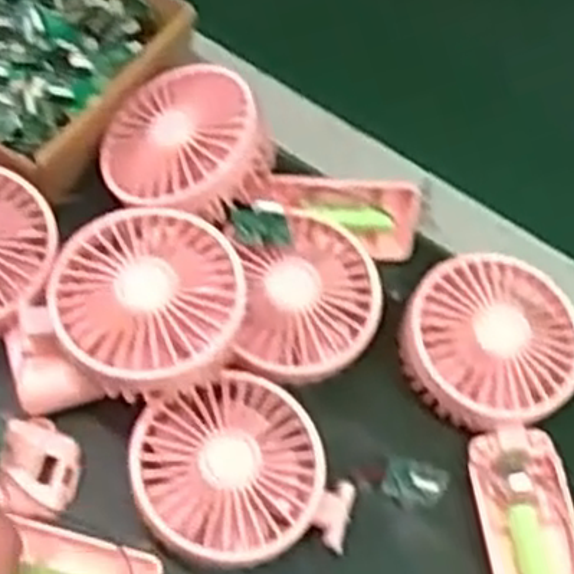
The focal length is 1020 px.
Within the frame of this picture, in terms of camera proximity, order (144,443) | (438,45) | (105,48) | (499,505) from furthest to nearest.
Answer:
1. (438,45)
2. (105,48)
3. (499,505)
4. (144,443)

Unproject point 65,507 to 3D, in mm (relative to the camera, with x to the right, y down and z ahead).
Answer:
(-104, 104, 476)

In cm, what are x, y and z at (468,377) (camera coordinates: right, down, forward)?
(9.0, 4.5, 51.5)

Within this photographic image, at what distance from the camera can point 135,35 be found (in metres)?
0.58

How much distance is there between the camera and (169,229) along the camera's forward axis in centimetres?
48.4

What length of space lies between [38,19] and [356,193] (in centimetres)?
20.4

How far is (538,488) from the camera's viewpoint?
0.51 meters

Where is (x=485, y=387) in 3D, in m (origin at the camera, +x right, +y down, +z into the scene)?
(0.097, 0.050, 0.511)

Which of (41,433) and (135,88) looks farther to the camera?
(135,88)

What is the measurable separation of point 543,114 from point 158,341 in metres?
0.46

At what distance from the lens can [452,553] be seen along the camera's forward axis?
0.50 metres

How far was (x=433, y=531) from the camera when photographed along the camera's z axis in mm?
506

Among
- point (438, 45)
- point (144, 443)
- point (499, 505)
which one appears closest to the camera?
point (144, 443)

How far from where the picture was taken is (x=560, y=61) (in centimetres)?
80.2

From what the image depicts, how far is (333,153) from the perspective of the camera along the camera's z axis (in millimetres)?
607

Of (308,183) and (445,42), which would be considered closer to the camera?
(308,183)

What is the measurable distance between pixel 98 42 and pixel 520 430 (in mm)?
310

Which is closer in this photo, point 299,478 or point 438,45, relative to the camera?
point 299,478

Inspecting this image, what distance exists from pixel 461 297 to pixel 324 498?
0.13m

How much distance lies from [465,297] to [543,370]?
53mm

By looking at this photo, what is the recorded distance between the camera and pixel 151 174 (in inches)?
20.35

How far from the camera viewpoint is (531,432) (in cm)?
52.0

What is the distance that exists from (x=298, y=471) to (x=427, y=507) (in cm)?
7.9
